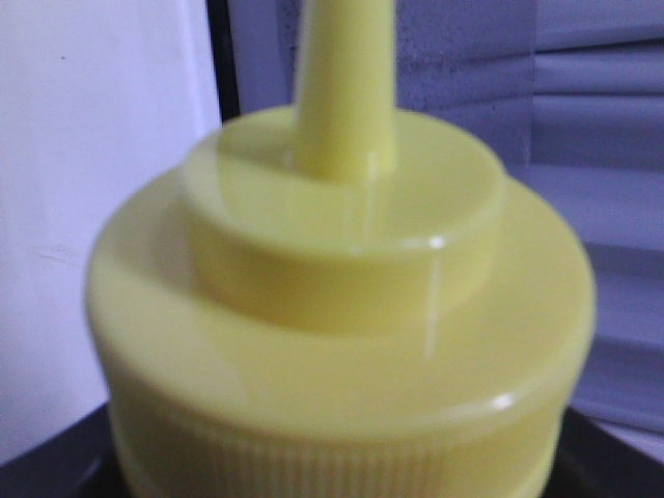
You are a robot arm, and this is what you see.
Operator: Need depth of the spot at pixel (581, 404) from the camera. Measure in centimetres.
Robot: About 86.0 cm
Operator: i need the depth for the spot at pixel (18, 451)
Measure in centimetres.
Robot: About 22.0 cm
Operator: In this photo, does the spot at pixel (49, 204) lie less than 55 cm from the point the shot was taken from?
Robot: Yes
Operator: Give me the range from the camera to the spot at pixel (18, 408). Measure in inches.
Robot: About 8.6 in
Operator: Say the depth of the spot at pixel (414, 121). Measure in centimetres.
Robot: About 7.9 cm
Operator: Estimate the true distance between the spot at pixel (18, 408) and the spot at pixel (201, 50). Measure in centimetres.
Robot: About 20.5 cm
